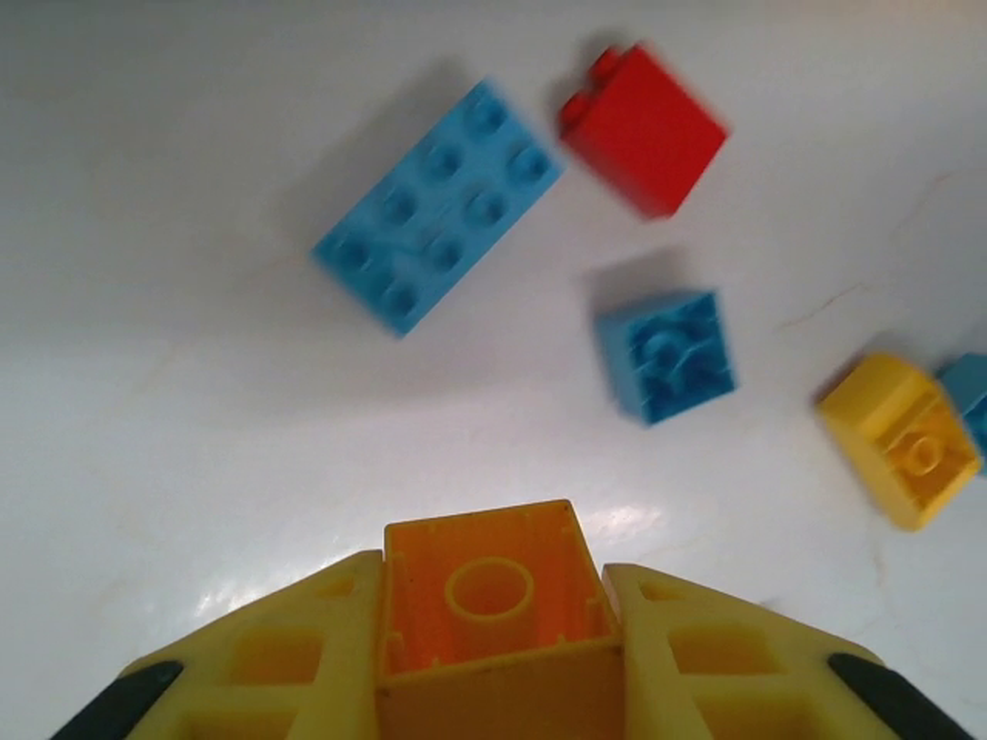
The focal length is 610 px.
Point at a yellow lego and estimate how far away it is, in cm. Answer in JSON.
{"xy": [889, 415], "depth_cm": 20.2}
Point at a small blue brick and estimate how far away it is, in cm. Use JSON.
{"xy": [478, 170], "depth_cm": 15.4}
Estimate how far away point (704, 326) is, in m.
0.181
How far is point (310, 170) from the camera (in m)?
0.162
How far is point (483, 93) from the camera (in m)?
0.152
